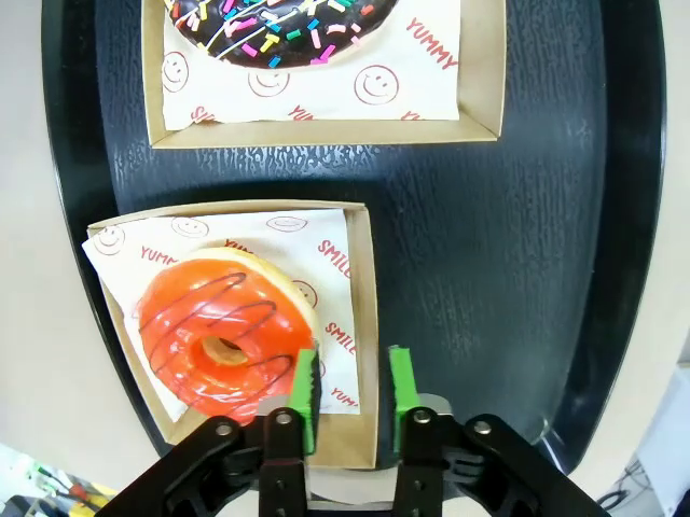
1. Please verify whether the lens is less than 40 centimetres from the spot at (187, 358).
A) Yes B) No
A
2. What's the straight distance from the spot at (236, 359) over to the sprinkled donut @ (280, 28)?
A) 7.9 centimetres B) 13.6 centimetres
B
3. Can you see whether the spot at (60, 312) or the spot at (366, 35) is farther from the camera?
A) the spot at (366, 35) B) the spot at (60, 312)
B
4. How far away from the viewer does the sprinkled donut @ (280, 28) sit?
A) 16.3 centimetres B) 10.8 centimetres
B
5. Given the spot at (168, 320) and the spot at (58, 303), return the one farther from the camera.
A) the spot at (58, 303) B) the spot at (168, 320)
A
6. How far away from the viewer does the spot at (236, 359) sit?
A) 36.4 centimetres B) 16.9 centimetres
B
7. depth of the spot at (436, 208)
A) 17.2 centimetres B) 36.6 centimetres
A
